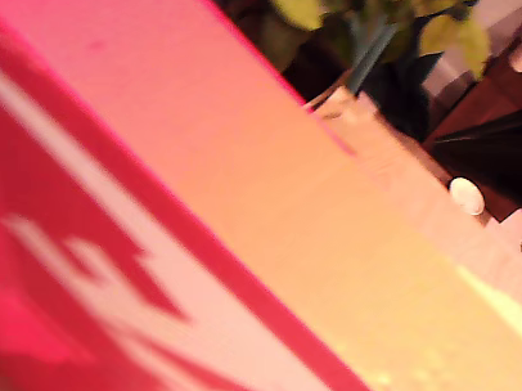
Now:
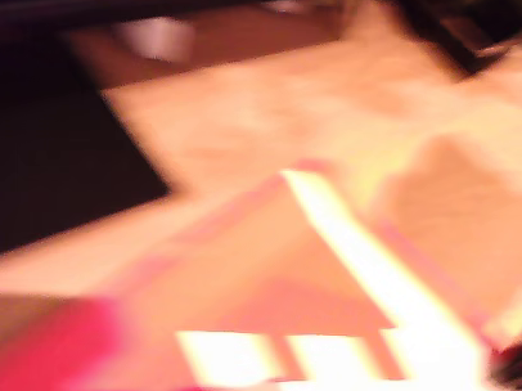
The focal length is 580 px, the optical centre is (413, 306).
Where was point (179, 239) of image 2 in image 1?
out of view
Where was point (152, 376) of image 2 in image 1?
out of view
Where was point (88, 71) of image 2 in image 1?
out of view
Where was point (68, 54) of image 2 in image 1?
out of view
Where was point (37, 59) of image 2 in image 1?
out of view
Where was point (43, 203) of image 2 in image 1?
out of view
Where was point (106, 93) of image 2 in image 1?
out of view
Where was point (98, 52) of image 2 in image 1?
out of view
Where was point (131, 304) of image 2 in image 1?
out of view
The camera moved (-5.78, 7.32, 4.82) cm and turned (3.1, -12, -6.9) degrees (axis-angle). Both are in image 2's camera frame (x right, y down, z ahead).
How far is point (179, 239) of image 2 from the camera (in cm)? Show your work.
In image 1: out of view, so can't triangulate
Depth: about 36.0 cm
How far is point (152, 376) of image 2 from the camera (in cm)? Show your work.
In image 1: out of view, so can't triangulate
Depth: about 31.8 cm
